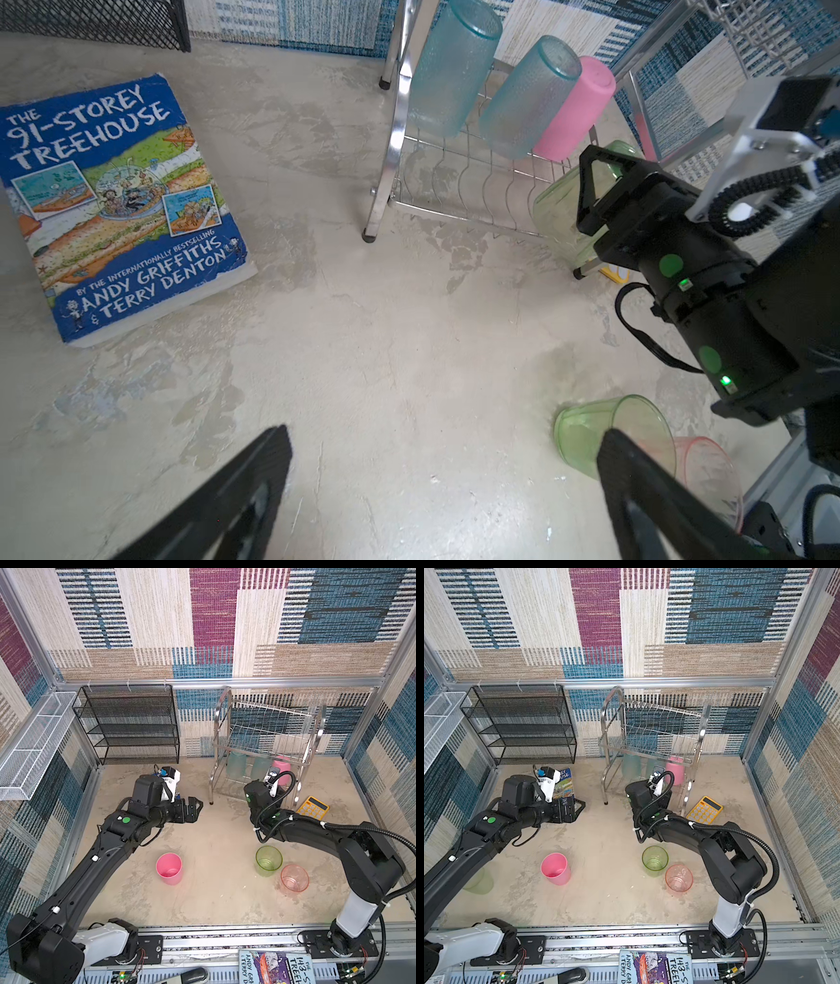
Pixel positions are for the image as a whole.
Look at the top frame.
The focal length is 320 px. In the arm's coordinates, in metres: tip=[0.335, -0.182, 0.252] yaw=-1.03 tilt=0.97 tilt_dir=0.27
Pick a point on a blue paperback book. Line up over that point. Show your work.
Blue paperback book: pixel (119, 203)
Where the gripper would land: (344, 438)
Gap right in the image ≈ -0.204 m
Gap up in the image ≈ 0.163 m
Image right, in the arm's axes = (cos(yaw), sin(yaw)) = (cos(-1.03), sin(-1.03)) = (0.515, -0.857)
Image up, in the arm's axes = (-sin(yaw), cos(yaw)) = (0.857, 0.515)
Move = gap right · image right + gap up · image up = -0.204 · (0.515, -0.857) + 0.163 · (0.857, 0.515) = (0.035, 0.259) m
Target = tip + move = (0.335, -0.182) + (0.035, 0.259) = (0.370, 0.077) m
Distance to move = √(0.035² + 0.259²) = 0.261 m
Already lined up (within 0.02 m)? 0.261 ≥ 0.02, so no
